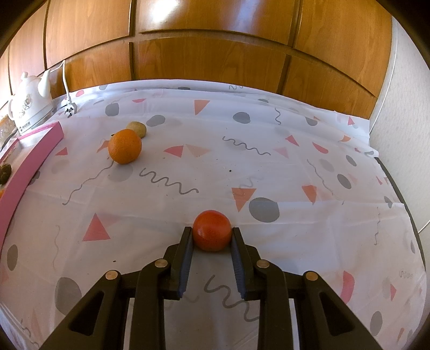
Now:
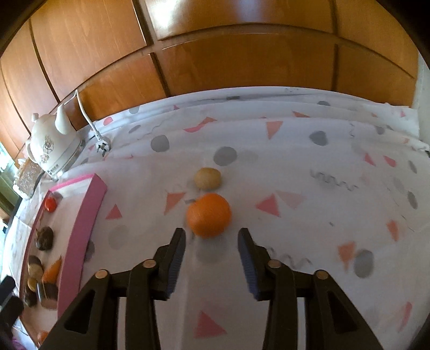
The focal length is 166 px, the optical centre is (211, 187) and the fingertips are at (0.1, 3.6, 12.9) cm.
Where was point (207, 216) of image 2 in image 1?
[119, 140]
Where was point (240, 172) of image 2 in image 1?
[162, 131]
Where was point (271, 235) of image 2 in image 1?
[170, 168]
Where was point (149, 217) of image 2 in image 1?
[86, 153]
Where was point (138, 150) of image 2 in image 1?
[95, 113]
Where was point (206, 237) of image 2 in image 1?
[119, 163]
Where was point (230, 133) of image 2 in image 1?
[165, 105]
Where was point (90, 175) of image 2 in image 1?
[54, 123]
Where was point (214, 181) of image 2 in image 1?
[138, 130]
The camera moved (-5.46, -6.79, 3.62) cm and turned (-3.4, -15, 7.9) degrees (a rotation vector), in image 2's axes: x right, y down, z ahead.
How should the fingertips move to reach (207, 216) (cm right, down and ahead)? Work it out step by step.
In image 1: (119, 140)
Lens distortion: too large to triangulate
Depth by eye ≈ 12.6 cm
Right of the camera = (x - centre x) * depth / focal length = (207 - 211) * 12.6 / 166 = -0.3 cm
Down from the camera = (y - centre y) * depth / focal length = (216 - 187) * 12.6 / 166 = 2.2 cm
Offset = (right, down, depth) - fingertips = (-0.3, 2.2, 12.6) - (0.1, 3.6, 12.9) = (-0.4, -1.4, -0.3) cm
Between the fingers? maybe
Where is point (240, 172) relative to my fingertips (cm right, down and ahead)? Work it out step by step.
In image 1: (162, 131)
Lens distortion: too large to triangulate
Depth by eye ≈ 18.5 cm
Right of the camera = (x - centre x) * depth / focal length = (240 - 211) * 18.5 / 166 = 3.2 cm
Down from the camera = (y - centre y) * depth / focal length = (172 - 187) * 18.5 / 166 = -1.7 cm
Offset = (right, down, depth) - fingertips = (3.2, -1.7, 18.5) - (0.1, 3.6, 12.9) = (3.1, -5.3, 5.6) cm
Between the fingers? no
